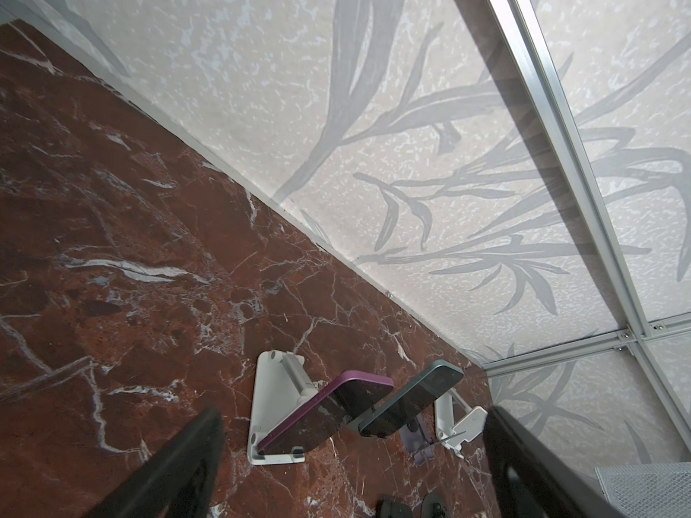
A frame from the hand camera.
[INFO] the white stand located at (270,394) depth estimate: 0.34 m
[INFO] depth gap the spot at pixel (523,383) vs the purple phone located at (327,415): 0.55 m
[INFO] camera-to-spot at pixel (365,384) distance: 0.26 m
[INFO] farther target (the spot at pixel (561,97), the spot at pixel (213,146)): the spot at pixel (213,146)
[INFO] how much farther the spot at pixel (607,133) is than the spot at pixel (106,275): 0.11 m
[INFO] measured distance the white stand located at (270,394) to the purple phone located at (327,415): 0.10 m
